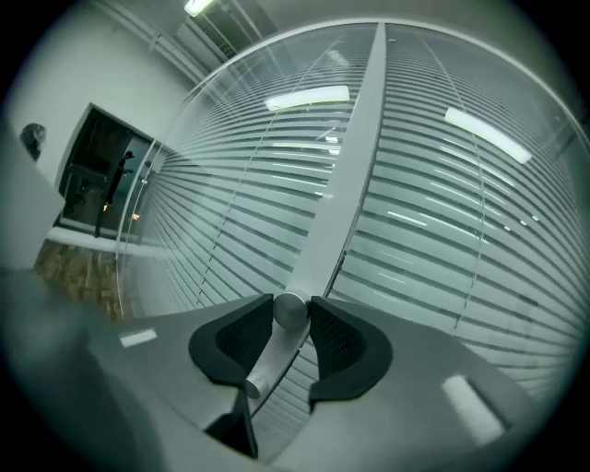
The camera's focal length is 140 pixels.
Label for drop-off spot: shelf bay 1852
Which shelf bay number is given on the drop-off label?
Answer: The drop-off label gives shelf bay 1852.
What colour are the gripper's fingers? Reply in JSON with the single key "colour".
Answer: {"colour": "black"}
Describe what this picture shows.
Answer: A fisheye view shows a gripper reaching towards a round-ended fitting in front of a glass panel with horizontal blinds, in a room with a wooden floor.
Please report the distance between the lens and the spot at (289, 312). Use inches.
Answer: About 4.0 inches.
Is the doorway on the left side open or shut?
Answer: The doorway on the left looks open, with a dark space beyond it.
